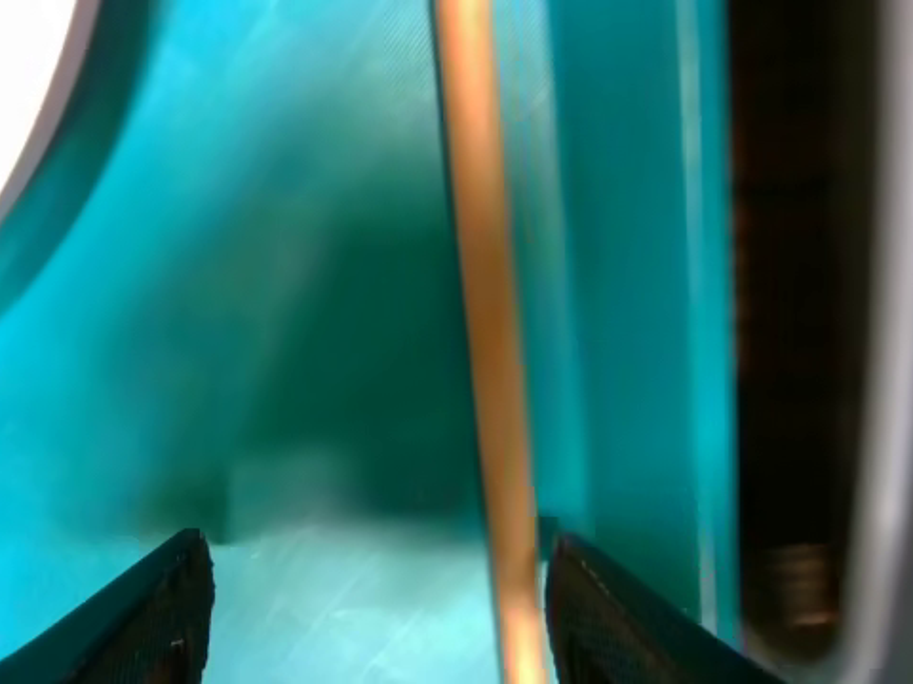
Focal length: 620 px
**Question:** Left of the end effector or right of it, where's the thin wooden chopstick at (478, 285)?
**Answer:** Right.

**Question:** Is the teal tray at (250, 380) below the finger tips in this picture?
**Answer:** No.

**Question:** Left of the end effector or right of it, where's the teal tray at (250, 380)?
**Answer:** Left.

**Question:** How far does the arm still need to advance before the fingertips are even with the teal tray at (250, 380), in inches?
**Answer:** 0.7 in.

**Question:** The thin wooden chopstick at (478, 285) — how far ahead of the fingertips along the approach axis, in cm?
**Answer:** 1.7 cm.

